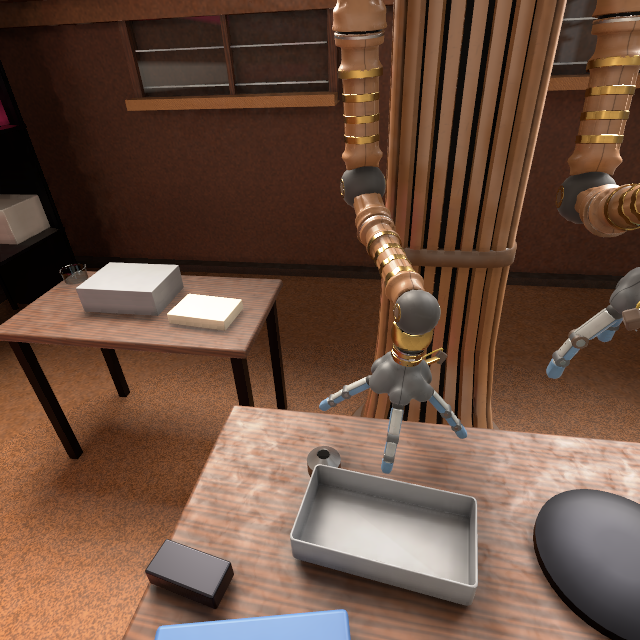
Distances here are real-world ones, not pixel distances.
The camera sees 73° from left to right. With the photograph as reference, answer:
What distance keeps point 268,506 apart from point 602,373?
211.5cm

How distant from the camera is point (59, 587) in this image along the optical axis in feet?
4.799

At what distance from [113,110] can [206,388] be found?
6.858 feet

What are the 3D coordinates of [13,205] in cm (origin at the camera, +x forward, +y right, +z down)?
(239.3, -169.1, -63.2)

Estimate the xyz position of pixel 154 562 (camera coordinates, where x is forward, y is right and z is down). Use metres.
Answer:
(0.717, -0.274, 0.401)

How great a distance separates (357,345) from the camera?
254.8 cm

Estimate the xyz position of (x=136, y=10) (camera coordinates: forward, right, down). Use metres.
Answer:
(2.520, -1.066, -1.798)

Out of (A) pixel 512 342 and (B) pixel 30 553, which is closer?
(B) pixel 30 553

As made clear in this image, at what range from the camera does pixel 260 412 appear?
105.4cm

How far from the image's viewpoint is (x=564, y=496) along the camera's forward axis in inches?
31.83

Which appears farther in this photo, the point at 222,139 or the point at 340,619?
the point at 222,139

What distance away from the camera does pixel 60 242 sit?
2.703 meters

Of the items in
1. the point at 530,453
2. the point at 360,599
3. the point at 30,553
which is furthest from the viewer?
the point at 30,553

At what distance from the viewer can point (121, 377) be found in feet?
7.214

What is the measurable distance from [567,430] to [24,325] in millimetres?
2258

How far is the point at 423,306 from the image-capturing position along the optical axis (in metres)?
0.740

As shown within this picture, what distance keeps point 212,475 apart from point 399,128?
914 mm

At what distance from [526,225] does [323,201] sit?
1.391 metres

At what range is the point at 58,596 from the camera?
143.9 centimetres

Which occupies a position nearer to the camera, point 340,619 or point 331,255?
point 340,619

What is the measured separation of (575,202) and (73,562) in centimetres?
188.2

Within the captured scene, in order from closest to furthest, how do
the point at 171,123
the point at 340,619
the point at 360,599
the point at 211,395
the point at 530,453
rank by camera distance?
the point at 340,619
the point at 360,599
the point at 530,453
the point at 211,395
the point at 171,123

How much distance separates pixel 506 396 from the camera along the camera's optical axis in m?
2.142
